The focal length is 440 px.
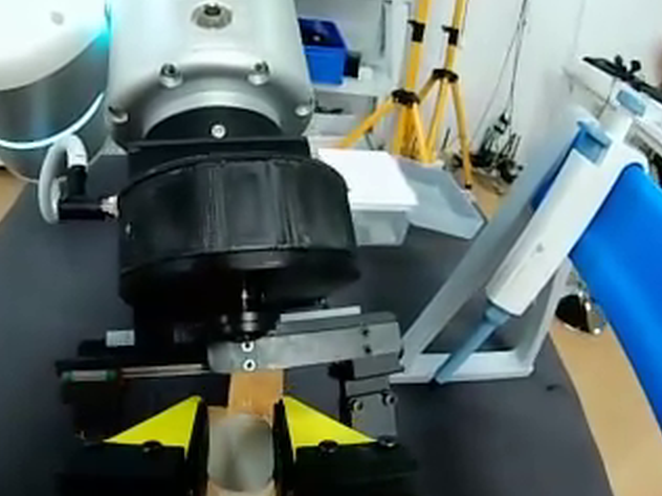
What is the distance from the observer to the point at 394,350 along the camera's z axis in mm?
168

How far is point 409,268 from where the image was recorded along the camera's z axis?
52.6 cm

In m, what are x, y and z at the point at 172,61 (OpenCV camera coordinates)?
(-0.057, -0.070, 0.147)

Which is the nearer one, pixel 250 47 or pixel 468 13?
pixel 250 47

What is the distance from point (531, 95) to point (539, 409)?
2509 millimetres

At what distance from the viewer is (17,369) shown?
12.77 inches

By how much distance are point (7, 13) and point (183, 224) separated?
17.1cm

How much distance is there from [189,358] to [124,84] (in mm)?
111

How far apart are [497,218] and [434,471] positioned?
8.22 inches

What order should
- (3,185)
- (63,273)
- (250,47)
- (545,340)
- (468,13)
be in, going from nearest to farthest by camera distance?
(250,47) → (63,273) → (545,340) → (3,185) → (468,13)

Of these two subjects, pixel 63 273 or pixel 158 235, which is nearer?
pixel 158 235

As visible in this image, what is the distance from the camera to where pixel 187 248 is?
93mm

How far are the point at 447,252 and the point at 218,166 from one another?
497 millimetres

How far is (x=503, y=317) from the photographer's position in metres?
0.259

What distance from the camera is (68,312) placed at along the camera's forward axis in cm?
38.9

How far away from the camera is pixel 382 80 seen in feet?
5.925

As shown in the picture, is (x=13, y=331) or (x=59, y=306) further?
(x=59, y=306)

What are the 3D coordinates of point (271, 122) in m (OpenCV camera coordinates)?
(-0.023, -0.050, 0.170)

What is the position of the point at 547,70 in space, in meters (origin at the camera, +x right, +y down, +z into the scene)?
(1.366, -1.044, 2.308)

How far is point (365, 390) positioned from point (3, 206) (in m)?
2.099

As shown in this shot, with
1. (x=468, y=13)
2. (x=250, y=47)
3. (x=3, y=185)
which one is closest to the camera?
(x=250, y=47)

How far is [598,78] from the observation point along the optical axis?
1.812 m

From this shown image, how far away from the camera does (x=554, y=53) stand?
2.242 meters
